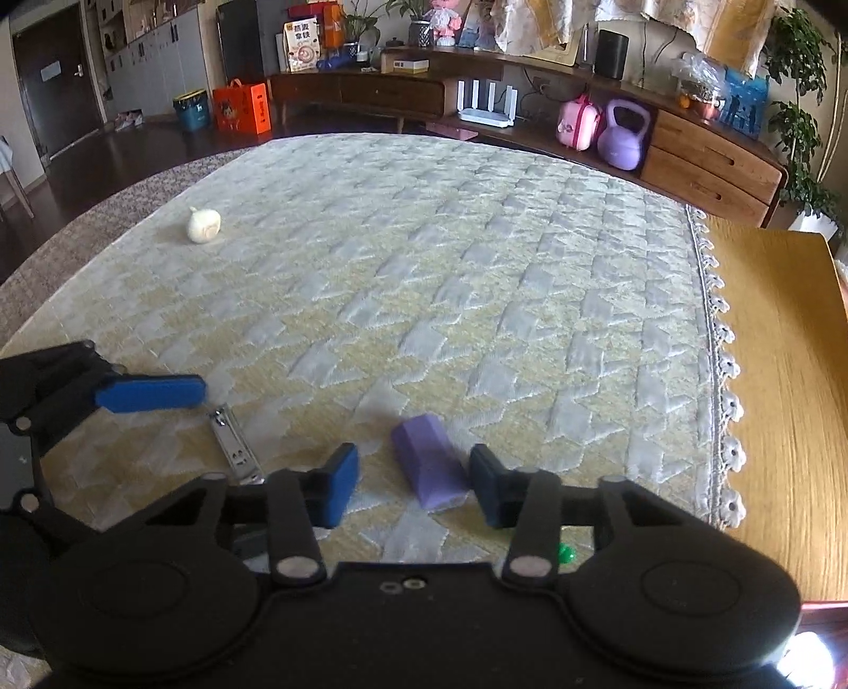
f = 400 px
Which is farther from the spot the photo was taken from, the red box at (239, 106) or the purple toy at (437, 477)?
red box
Guess the length of the purple toy at (437, 477). (in inches)
1.5
What's the range from the camera to the wooden sideboard at (702, 164)? (in inches)
37.6
